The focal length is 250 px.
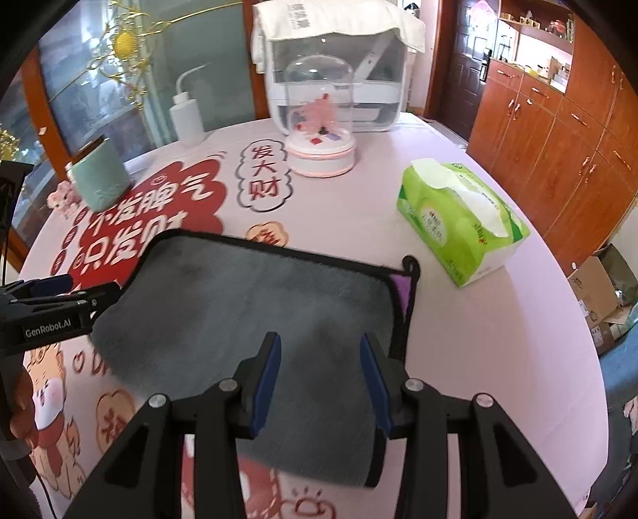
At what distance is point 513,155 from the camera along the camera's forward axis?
118.4 cm

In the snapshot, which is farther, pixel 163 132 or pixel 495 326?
pixel 163 132

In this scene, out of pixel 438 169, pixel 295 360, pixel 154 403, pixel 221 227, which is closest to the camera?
pixel 154 403

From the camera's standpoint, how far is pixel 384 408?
0.072m

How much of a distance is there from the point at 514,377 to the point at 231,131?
643 millimetres

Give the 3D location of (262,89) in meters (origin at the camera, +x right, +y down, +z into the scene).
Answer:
(-0.134, -0.438, 0.444)

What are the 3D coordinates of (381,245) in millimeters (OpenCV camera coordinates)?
(66, -32, 258)

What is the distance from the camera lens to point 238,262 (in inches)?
9.37

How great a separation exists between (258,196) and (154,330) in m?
0.213

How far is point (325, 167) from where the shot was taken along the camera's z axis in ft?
1.034

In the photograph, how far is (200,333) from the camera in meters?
0.196

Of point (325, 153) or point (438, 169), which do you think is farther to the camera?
point (325, 153)

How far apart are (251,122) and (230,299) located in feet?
1.549

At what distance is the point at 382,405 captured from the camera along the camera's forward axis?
7.4 cm

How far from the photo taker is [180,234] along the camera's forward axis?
25.5 cm

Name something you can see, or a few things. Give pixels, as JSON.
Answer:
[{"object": "dark door", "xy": [466, 60]}]

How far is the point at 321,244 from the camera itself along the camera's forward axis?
259mm

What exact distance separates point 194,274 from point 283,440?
17.9 cm
